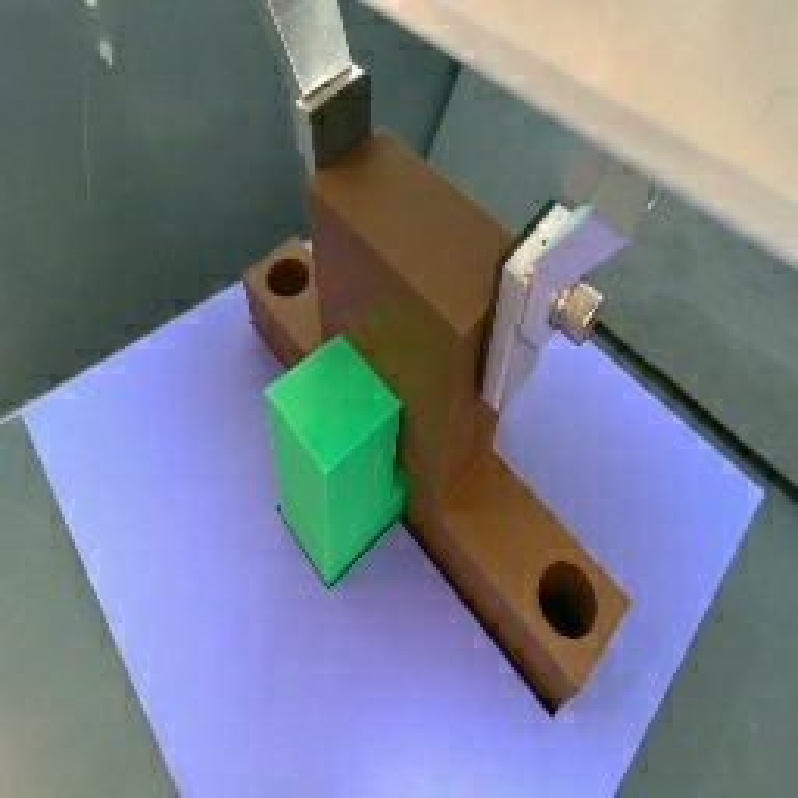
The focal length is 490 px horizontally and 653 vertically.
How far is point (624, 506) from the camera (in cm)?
20.4
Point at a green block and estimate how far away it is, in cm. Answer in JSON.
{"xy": [335, 422], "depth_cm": 14.6}
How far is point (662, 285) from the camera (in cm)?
31.8
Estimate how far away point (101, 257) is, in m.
0.27
